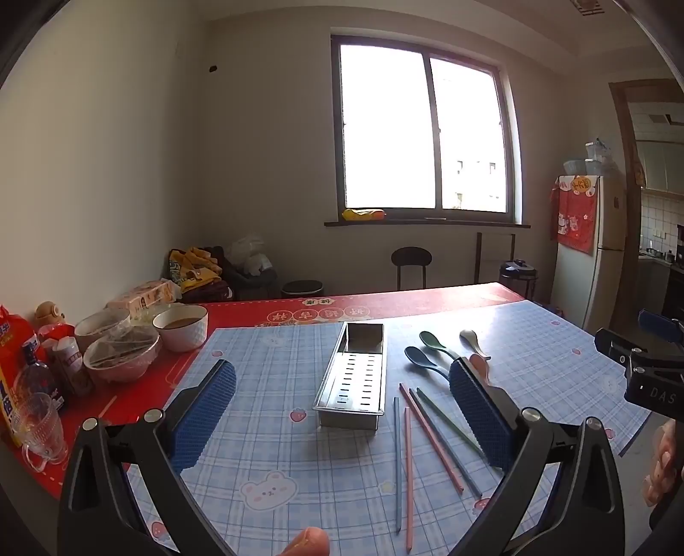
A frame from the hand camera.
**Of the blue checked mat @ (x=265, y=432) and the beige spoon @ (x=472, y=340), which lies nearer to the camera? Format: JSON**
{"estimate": "blue checked mat"}

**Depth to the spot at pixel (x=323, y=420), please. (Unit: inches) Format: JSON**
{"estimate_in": 13.2}

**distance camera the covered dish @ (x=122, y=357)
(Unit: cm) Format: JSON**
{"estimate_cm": 37.2}

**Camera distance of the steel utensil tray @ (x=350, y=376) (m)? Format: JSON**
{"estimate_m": 0.455}

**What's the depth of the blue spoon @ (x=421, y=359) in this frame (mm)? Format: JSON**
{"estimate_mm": 476}

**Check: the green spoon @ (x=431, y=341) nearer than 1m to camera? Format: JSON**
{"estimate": true}

